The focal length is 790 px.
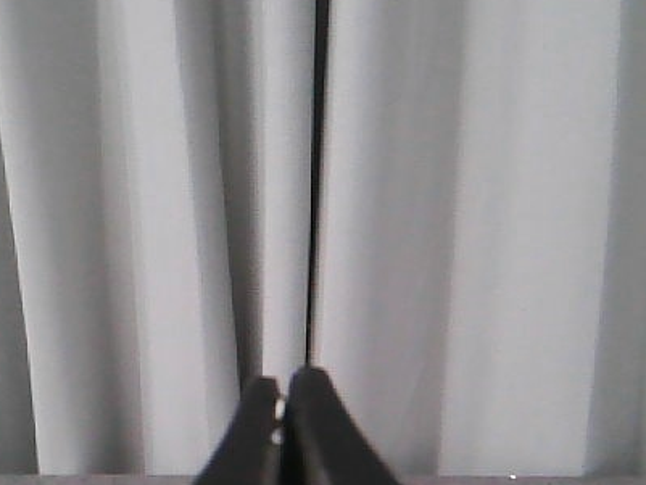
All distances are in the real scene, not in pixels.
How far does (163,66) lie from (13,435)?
0.386 meters

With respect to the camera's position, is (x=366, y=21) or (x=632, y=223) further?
(x=632, y=223)

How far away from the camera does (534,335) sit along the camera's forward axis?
2.213 feet

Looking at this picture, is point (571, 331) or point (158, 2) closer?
point (158, 2)

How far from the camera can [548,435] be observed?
2.275ft

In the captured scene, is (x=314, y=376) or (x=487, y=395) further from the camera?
(x=487, y=395)

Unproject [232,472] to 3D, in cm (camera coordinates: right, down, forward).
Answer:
(-1.0, 2.4, 8.5)

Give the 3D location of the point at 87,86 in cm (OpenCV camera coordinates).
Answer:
(-19.3, -12.8, 63.7)

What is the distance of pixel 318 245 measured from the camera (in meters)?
0.651

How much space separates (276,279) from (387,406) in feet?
0.513

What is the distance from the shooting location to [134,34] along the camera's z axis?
0.599m

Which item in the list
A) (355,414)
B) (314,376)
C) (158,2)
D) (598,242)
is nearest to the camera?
(314,376)

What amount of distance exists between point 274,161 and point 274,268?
88 mm

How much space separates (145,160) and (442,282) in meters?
0.273

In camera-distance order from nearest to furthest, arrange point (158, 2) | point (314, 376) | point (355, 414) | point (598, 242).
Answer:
point (314, 376) < point (158, 2) < point (598, 242) < point (355, 414)

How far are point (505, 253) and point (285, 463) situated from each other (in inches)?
23.51

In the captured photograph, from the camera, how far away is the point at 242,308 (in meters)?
0.687

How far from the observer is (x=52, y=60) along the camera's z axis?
617 millimetres

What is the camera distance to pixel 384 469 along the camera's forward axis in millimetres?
86

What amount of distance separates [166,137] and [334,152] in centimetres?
13.2

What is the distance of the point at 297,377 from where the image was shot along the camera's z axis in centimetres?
11.1

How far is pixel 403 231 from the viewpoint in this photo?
65.9 centimetres

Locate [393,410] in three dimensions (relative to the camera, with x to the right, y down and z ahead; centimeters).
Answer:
(6.1, 14.6, 70.4)
